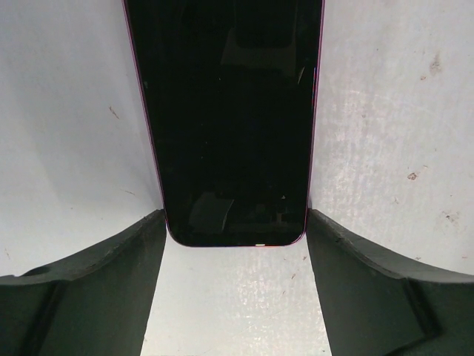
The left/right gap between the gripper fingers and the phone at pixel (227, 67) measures 2 mm left.
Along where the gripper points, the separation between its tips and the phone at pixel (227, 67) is 22 mm.
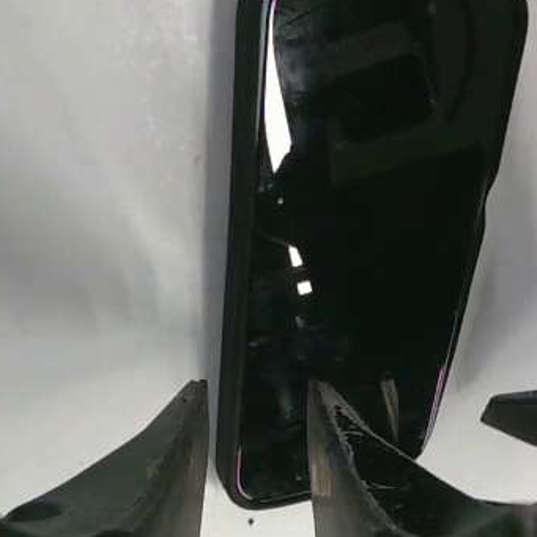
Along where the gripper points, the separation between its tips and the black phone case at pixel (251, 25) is 50 mm.
